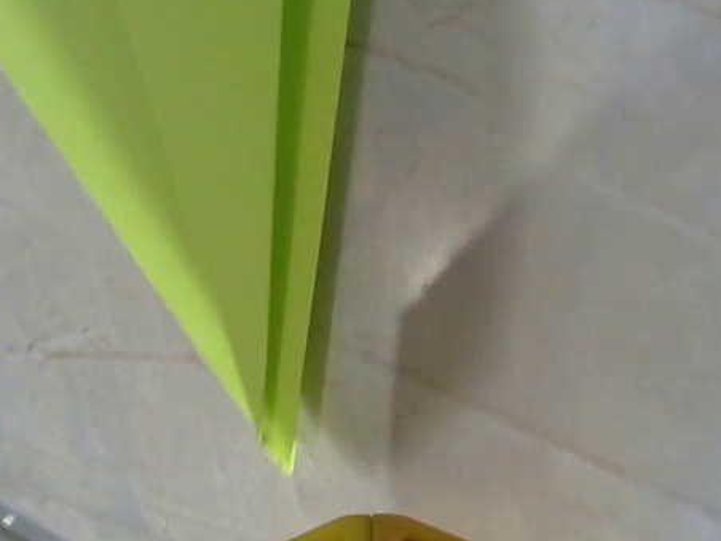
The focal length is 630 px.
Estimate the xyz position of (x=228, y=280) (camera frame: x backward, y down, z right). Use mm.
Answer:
(-86, 1, -18)

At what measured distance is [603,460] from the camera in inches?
2.88

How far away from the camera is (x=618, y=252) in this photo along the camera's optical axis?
0.063 metres

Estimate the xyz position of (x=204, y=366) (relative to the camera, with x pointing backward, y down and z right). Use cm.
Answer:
(-9.9, 1.5, -2.5)

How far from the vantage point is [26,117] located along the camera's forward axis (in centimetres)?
9.5

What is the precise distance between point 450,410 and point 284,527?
0.148 feet

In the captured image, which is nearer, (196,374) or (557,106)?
(557,106)

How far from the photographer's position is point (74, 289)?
0.351 ft

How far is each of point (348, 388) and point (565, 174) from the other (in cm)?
4.2

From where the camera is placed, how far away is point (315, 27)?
6.6 centimetres

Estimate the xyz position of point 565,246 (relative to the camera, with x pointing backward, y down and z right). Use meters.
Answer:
(-0.066, -0.002, 0.021)

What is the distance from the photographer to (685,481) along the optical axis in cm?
6.9

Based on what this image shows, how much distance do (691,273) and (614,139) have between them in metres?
0.015

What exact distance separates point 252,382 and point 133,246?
2.9 cm

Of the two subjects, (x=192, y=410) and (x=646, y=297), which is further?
(x=192, y=410)

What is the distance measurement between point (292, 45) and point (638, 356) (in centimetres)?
5.0

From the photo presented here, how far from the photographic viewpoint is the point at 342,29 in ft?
0.221

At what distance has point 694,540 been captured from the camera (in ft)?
0.235

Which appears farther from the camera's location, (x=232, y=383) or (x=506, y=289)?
(x=232, y=383)

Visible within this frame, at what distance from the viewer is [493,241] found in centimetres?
6.9

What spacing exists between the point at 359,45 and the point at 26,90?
0.055 m
